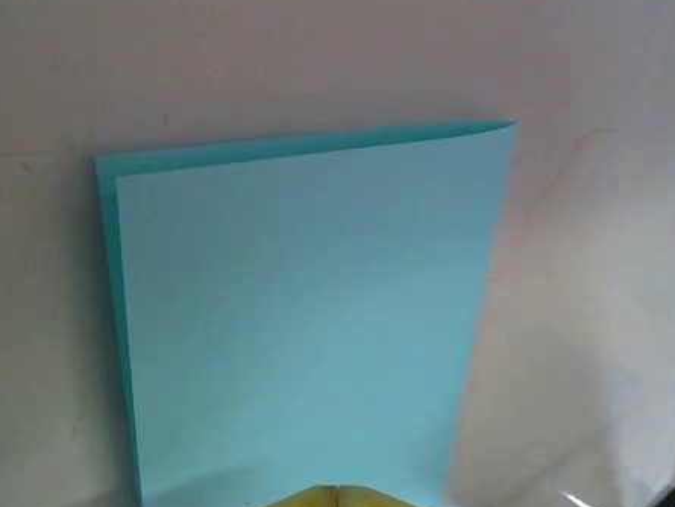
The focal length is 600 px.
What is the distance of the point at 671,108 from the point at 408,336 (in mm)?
132

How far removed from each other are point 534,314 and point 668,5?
0.325ft

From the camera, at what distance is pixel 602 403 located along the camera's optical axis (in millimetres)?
264

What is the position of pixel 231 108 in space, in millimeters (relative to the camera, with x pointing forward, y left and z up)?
(97, 17, 23)

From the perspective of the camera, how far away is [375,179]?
12.4 cm

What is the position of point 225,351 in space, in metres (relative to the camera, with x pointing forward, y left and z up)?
(0.112, 0.021, -0.019)

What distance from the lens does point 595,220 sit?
19.7cm

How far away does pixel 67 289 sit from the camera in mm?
88

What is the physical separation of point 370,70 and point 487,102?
0.126 ft

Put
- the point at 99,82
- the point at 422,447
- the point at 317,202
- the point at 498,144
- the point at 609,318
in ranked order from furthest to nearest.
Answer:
the point at 609,318, the point at 422,447, the point at 498,144, the point at 317,202, the point at 99,82

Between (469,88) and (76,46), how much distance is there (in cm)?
8.4

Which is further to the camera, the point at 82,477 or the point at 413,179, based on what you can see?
the point at 413,179

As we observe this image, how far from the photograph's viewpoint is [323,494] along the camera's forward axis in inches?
3.33

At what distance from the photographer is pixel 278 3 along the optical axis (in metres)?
0.097

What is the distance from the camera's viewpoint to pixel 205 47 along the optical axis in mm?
91

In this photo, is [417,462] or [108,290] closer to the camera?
[108,290]

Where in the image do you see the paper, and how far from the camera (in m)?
[298,311], 0.121 m

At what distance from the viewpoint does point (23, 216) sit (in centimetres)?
8.1
